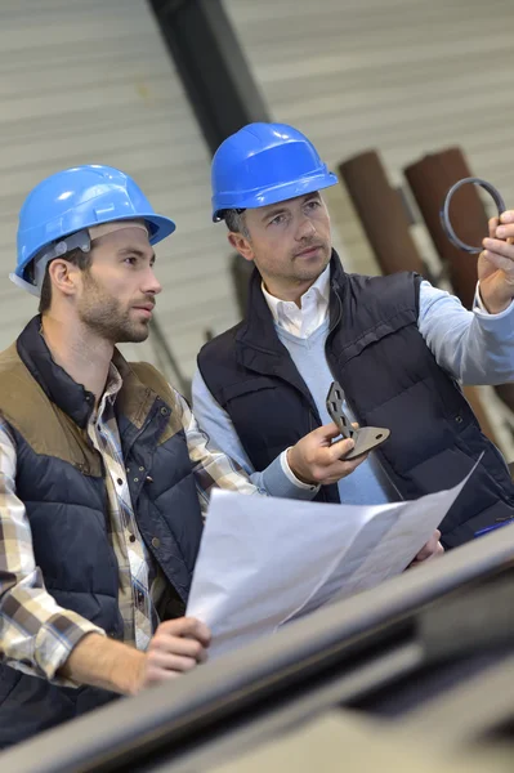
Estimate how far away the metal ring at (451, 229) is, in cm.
213.9
